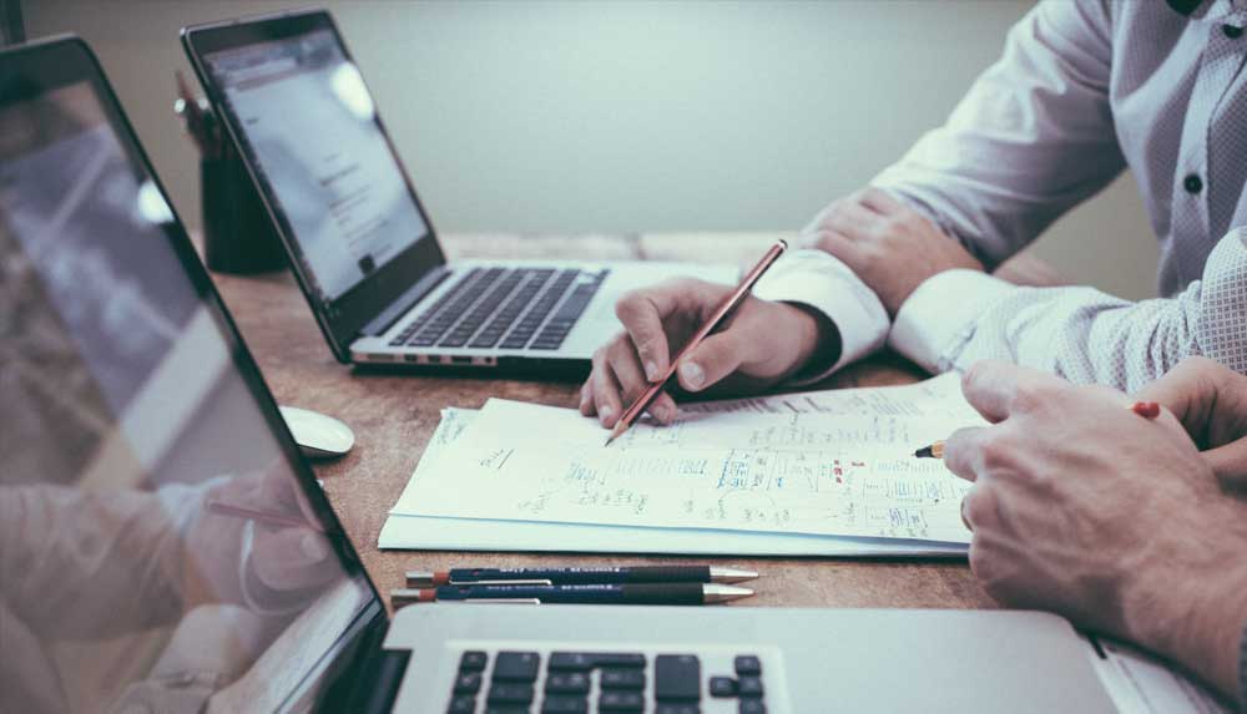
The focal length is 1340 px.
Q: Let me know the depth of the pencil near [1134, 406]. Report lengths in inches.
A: 20.8
